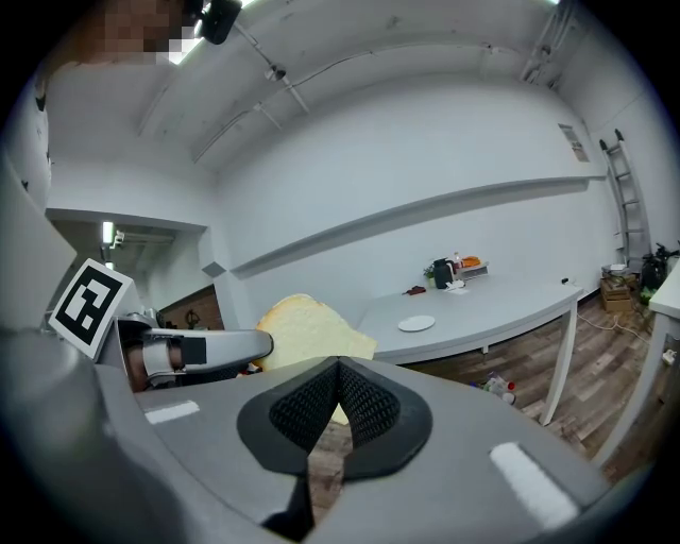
From the viewpoint of this photo, the surface at (x=412, y=184) is 1.16 m away.
Given the surface at (x=406, y=153) and the surface at (x=191, y=265), the farther one from the lens is the surface at (x=191, y=265).
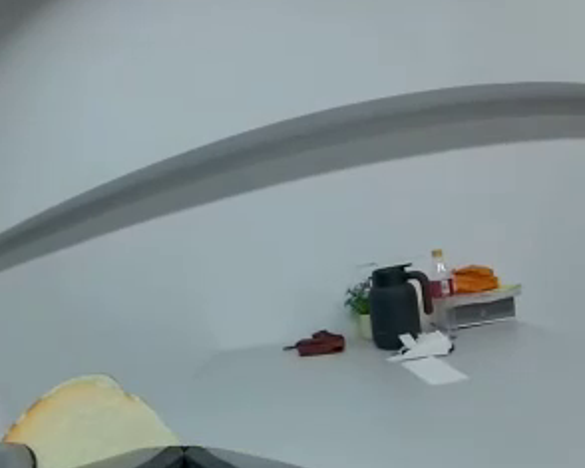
From the viewpoint of this photo, the surface at (x=253, y=174) is 1.09 m away.
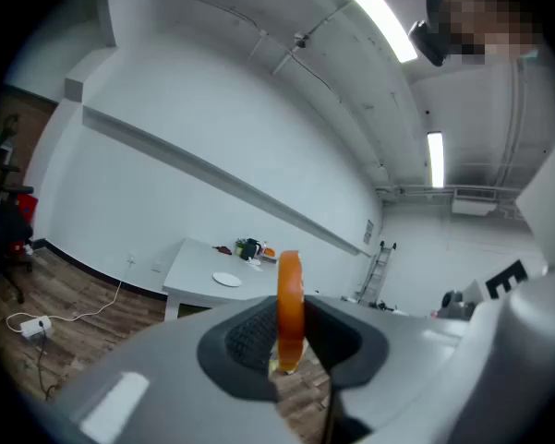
From the viewpoint of this photo, the surface at (x=206, y=235) is 1.30 m away.
